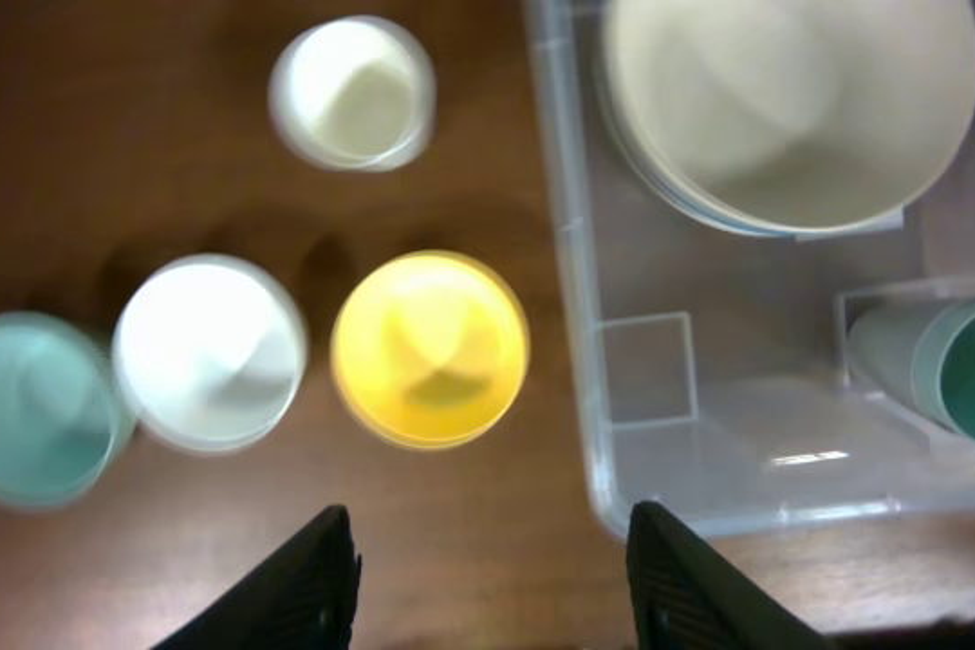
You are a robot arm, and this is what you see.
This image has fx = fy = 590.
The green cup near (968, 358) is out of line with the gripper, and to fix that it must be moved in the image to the left.
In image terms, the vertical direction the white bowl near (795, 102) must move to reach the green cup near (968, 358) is down.
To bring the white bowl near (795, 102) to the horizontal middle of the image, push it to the left.
